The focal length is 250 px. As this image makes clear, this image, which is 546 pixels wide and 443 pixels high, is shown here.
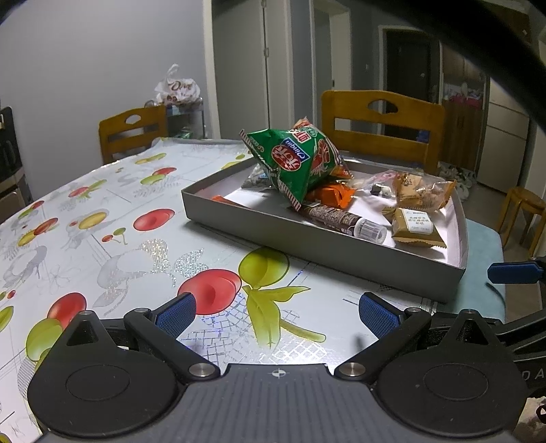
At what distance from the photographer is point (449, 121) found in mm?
2585

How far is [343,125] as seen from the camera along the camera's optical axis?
3.143 meters

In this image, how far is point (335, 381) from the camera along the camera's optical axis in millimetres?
55

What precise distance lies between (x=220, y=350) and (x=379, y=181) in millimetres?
266

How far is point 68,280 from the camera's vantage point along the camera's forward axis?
8.19 inches

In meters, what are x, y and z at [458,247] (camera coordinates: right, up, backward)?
(0.174, -0.015, -0.204)

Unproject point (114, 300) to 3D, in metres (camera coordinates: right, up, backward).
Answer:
(-0.149, -0.062, -0.191)

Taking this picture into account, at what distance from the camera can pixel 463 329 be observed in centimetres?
6.8

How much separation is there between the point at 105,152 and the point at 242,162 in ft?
4.169

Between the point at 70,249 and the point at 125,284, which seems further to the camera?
the point at 70,249

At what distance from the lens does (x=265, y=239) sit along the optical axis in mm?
247

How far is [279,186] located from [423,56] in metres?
4.186

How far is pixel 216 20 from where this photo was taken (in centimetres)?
205.9

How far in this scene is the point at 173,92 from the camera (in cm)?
117.3

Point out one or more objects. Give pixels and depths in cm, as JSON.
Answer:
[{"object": "fruit-print tablecloth", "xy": [102, 239], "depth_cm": 27.8}]

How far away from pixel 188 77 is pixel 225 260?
1671mm

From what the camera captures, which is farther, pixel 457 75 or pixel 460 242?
pixel 457 75

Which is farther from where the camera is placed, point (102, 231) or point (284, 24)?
point (284, 24)
